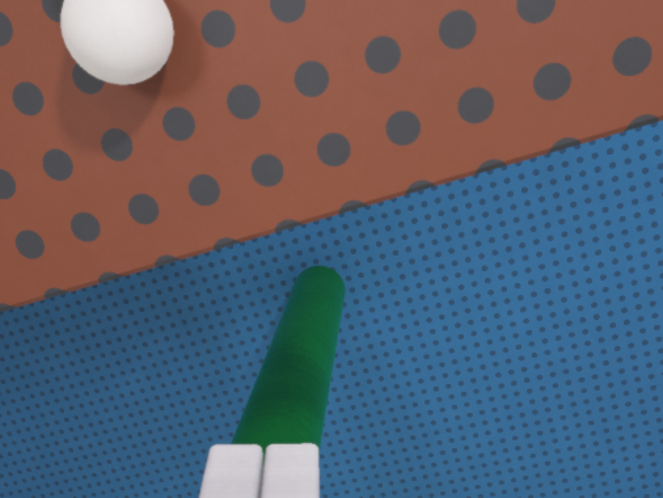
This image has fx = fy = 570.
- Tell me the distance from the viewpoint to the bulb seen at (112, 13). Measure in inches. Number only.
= 6.0
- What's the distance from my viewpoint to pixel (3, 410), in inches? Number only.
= 45.0
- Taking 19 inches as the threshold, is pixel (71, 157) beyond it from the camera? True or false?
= false
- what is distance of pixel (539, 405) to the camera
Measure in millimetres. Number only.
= 1038
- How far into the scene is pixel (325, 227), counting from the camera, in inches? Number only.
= 38.2
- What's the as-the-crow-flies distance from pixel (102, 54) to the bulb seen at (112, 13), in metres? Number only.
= 0.011
